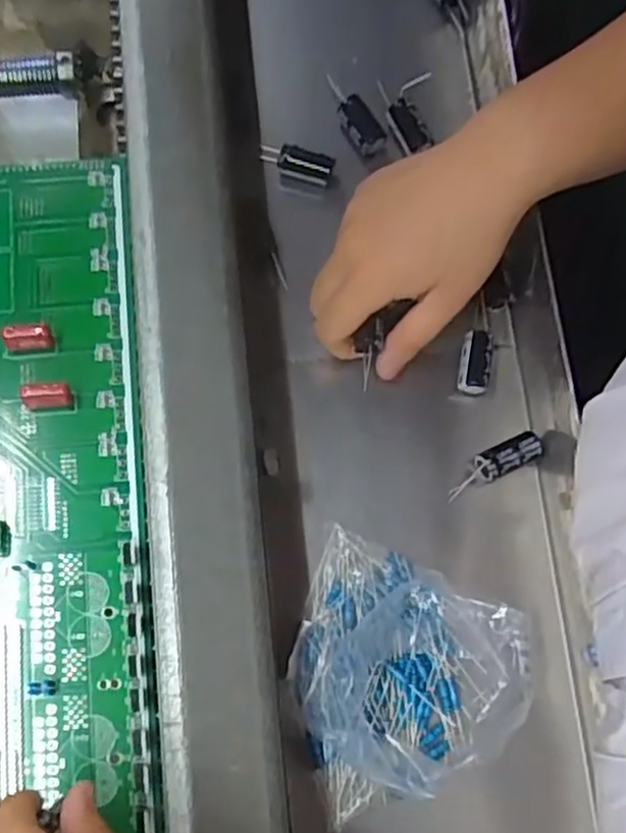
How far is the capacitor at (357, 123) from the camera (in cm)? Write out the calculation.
Endpoints: (326, 76), (381, 153)
Real size ≈ 5.4 cm
Size in the image = √((381 − 326)² + (153 − 76)²) = 95 px
Focal length ≈ 740 px
Distance = focal length × real size / size in the image = 740 × 5.4 / 95 = 42.1 cm
